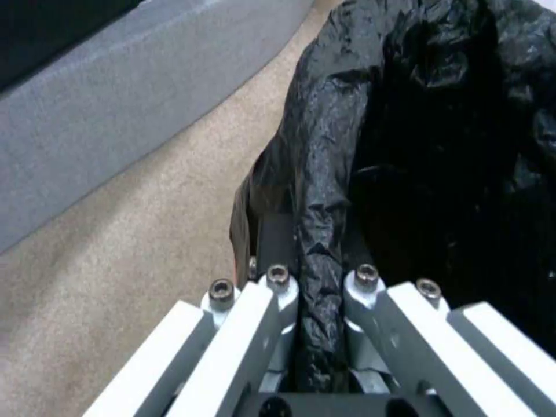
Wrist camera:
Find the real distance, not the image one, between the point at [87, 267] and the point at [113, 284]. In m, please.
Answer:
0.046 m
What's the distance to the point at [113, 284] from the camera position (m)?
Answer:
0.412 m
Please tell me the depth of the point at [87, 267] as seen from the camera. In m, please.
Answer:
0.415 m
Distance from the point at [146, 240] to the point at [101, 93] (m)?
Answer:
0.173 m
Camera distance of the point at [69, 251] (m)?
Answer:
0.419 m
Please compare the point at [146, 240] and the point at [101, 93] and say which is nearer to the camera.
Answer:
the point at [101, 93]
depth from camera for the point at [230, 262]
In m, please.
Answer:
0.459 m
